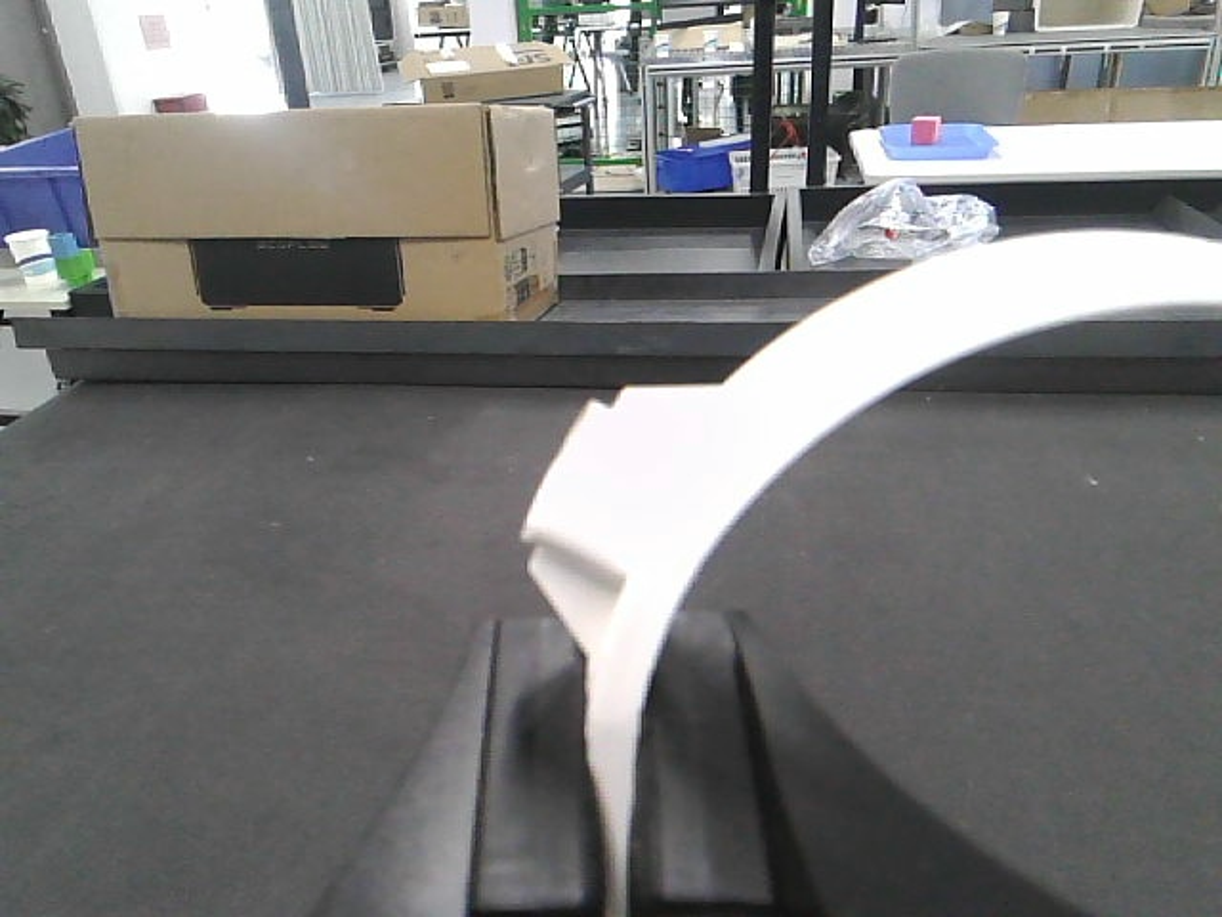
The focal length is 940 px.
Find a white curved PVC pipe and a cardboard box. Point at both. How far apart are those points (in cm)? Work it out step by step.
White curved PVC pipe: pixel (652, 478), depth ≈ 10.1 cm
Cardboard box: pixel (396, 211), depth ≈ 98.6 cm
Difference across the image ≈ 32.6 cm
Depth difference = 98.6 − 10.1 = 88.5 cm
Distance = √(difference across the image² + depth difference²) = √(32.6² + 88.5²) = 94.3 cm
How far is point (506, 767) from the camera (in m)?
0.085
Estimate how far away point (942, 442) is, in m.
0.852
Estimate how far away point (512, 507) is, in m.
0.800
